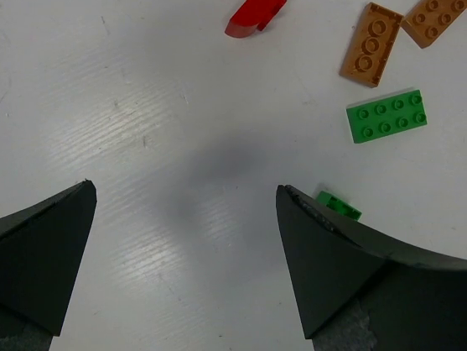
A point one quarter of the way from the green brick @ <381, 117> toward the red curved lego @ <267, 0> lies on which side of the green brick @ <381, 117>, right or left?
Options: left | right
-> left
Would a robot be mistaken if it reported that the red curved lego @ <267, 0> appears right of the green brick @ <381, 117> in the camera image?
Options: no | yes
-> yes
